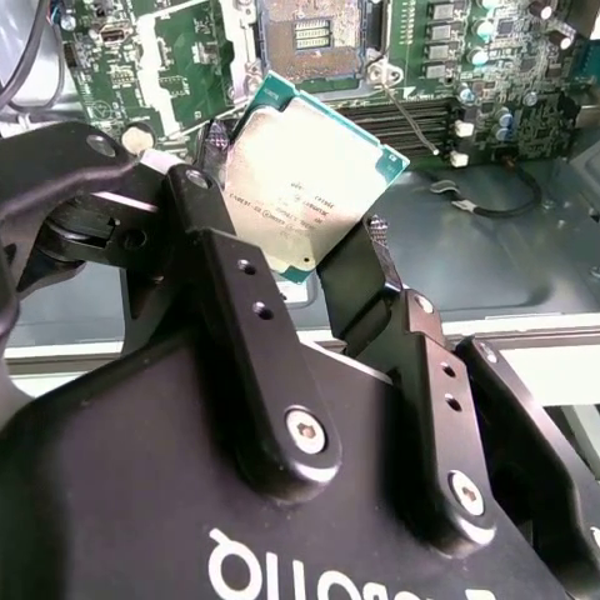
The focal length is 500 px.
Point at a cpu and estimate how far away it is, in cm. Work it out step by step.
Pixel: (308, 179)
Endpoints: (235, 126), (352, 225)
Size in the image = √((352 − 235)² + (225 − 126)²) = 153 px
Real size ≈ 4.6 cm
Depth = focal length × real size / size in the image = 500 × 4.6 / 153 = 15.0 cm
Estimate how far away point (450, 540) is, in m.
0.071
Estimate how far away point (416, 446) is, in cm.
8.2
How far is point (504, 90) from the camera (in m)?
0.291
